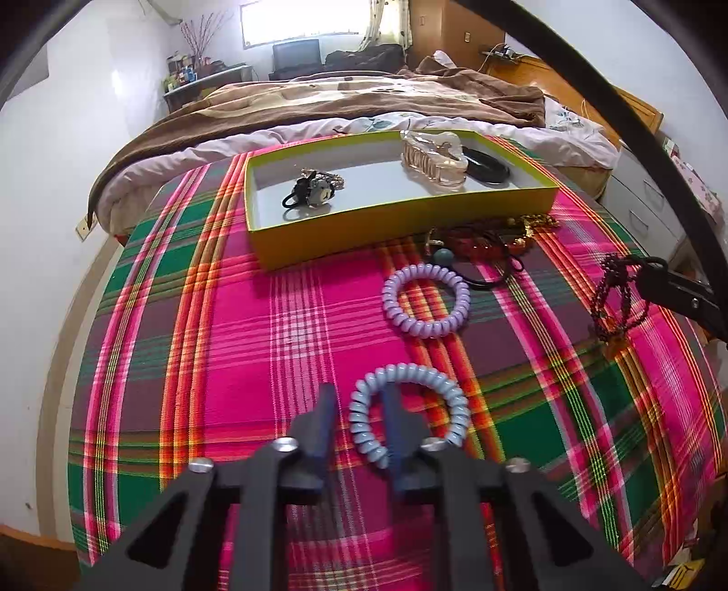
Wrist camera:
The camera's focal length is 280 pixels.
Of the spot at pixel x=564, y=157 and the spot at pixel x=445, y=448, the one nearer the lens is the spot at pixel x=445, y=448.
From the lens, the spot at pixel x=149, y=214 is about 25.3 centimetres away.
From the viewpoint of this photo, the spot at pixel x=468, y=126 is 57.5 centimetres away.
Seen from the camera, the spot at pixel x=565, y=436 lies at a depth of 10.9 centimetres.
distance from the spot at pixel x=468, y=126 to the spot at pixel x=445, y=448 is roughly 78.7 centimetres
Depth-wise, the spot at pixel x=553, y=175 exceeds the spot at pixel x=167, y=332 by 14.3 centimetres.
